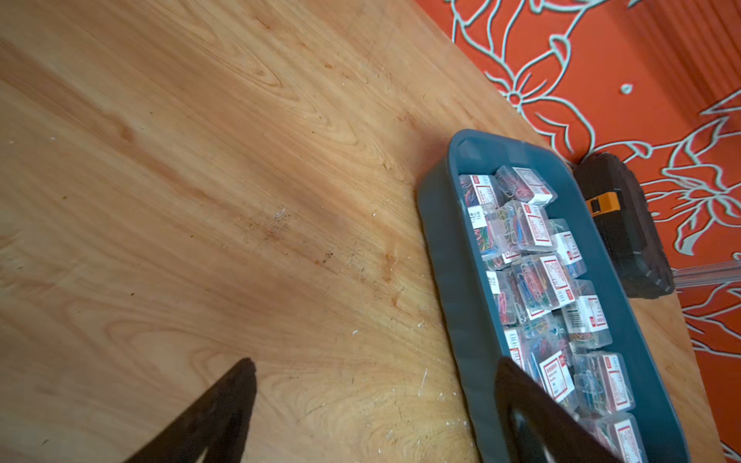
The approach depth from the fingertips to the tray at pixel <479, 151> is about 23 centimeters.
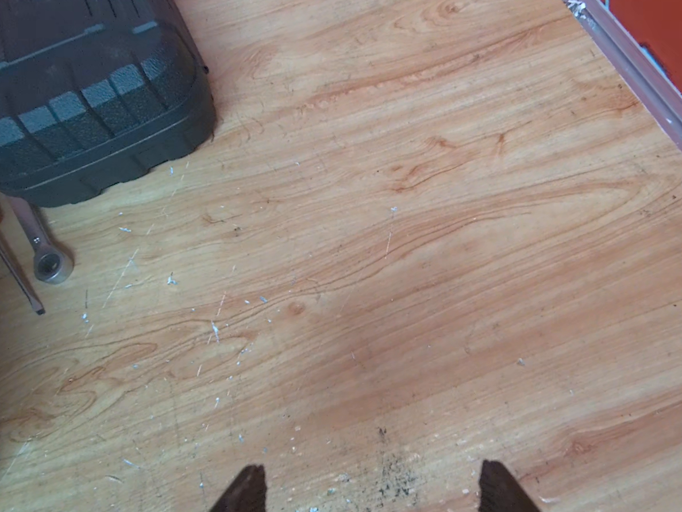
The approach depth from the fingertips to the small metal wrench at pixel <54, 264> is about 15 centimeters.
